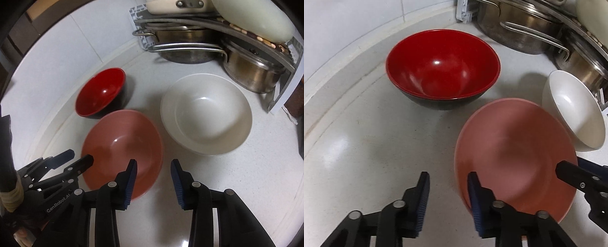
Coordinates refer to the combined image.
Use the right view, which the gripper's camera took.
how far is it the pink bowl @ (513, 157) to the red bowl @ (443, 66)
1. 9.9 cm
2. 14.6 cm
2
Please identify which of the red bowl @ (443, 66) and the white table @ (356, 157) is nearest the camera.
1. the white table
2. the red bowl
1
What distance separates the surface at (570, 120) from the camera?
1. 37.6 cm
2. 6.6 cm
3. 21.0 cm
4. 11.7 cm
3
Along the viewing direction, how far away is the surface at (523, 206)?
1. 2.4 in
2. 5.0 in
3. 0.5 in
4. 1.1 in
2
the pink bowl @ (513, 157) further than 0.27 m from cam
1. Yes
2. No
2
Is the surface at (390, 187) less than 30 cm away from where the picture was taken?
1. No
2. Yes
2
